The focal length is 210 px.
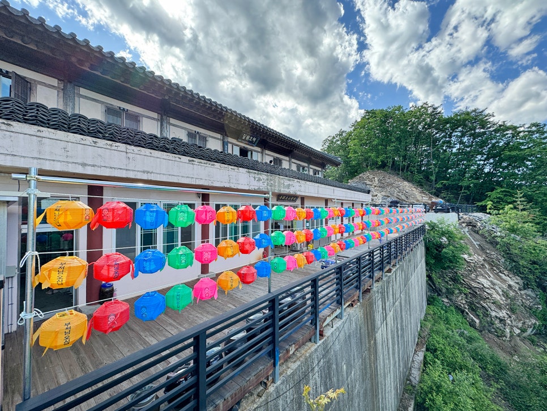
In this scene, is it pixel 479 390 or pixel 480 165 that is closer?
pixel 479 390

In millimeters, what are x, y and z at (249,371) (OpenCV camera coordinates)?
(-322, 2211, 2787)

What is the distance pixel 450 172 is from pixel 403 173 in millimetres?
5701

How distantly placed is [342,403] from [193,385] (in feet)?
10.8

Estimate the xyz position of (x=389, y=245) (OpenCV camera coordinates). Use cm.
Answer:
(419, 143, 754)

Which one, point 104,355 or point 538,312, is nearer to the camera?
point 104,355

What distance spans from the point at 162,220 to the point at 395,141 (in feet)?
120

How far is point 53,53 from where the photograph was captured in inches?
189

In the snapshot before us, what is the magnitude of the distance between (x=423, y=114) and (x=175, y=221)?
3878 cm

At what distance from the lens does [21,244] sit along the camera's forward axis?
14.3 feet

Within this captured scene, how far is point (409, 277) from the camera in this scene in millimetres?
9406

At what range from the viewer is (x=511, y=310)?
1389 centimetres

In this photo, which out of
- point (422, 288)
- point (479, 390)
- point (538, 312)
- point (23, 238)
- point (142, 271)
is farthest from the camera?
point (538, 312)

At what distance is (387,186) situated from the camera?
29953 mm

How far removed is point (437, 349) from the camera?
968 cm

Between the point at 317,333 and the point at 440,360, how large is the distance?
954 centimetres

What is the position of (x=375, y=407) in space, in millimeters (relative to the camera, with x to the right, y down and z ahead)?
(2555, 5081, 5238)

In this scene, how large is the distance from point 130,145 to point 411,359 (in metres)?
12.6

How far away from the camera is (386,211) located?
978 centimetres

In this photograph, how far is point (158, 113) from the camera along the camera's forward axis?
7.37 metres

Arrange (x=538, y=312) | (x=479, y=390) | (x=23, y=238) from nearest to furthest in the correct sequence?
(x=23, y=238) < (x=479, y=390) < (x=538, y=312)

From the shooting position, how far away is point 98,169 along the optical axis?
4.26 m

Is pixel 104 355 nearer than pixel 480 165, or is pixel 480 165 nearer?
pixel 104 355
